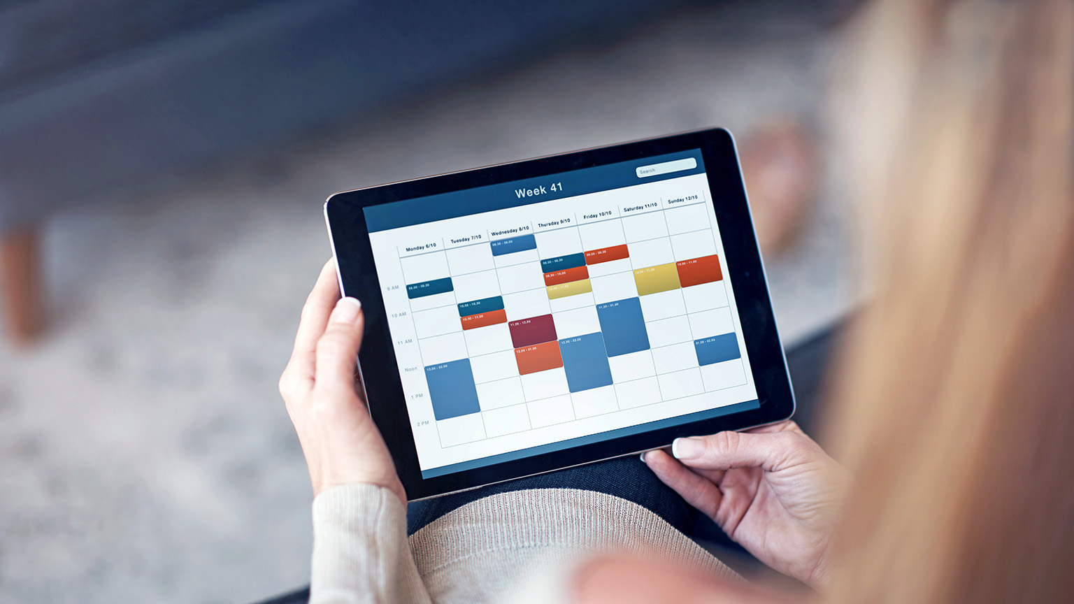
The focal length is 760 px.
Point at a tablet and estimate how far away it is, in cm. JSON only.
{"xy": [560, 310], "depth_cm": 44.6}
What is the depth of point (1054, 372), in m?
0.242
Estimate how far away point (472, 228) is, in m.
0.440
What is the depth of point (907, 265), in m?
0.235
